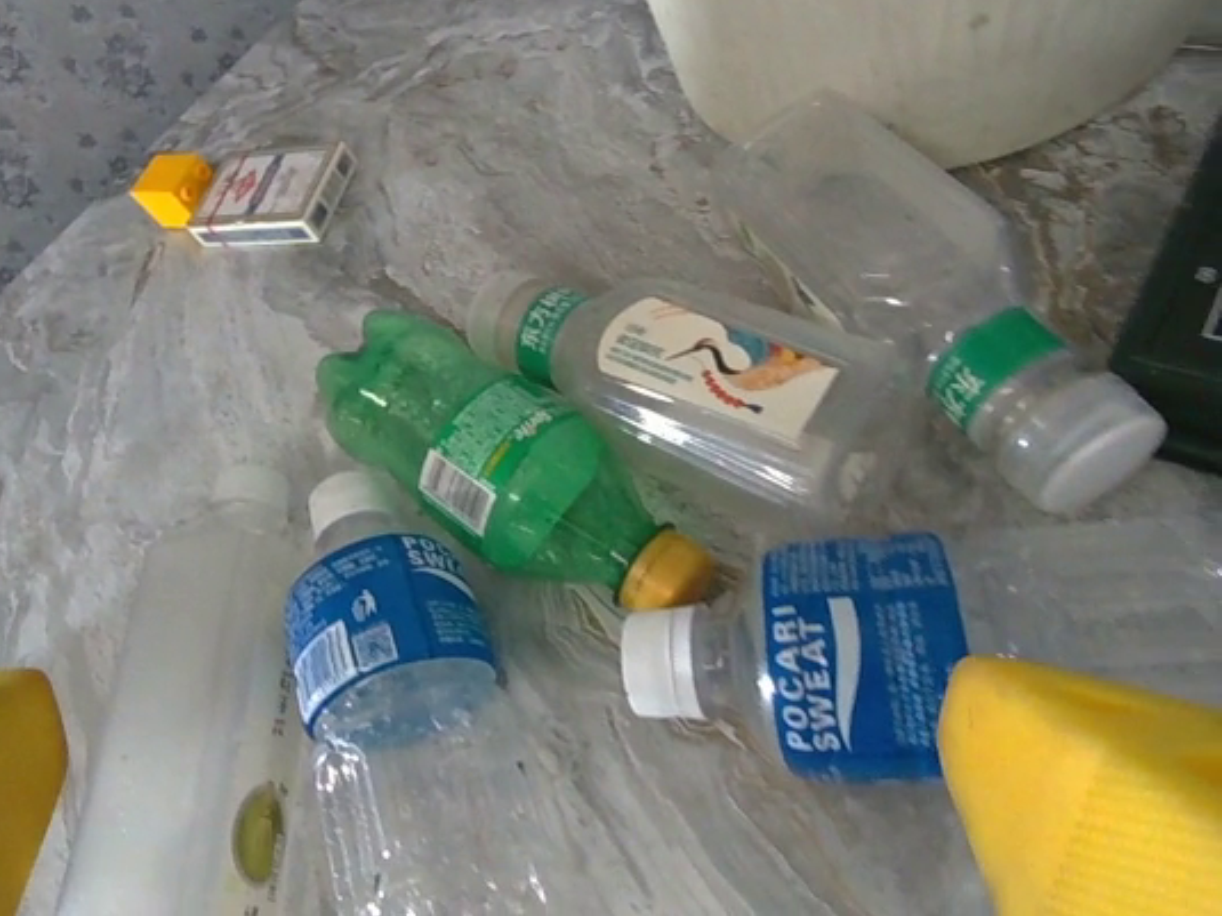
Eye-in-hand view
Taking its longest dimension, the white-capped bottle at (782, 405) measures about 16.2 cm.
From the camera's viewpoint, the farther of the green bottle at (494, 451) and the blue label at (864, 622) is the green bottle.
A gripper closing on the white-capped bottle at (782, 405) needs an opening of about 5.9 cm.
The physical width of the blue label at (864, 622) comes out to 4.4 cm.
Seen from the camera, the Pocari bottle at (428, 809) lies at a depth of 29.5 cm.
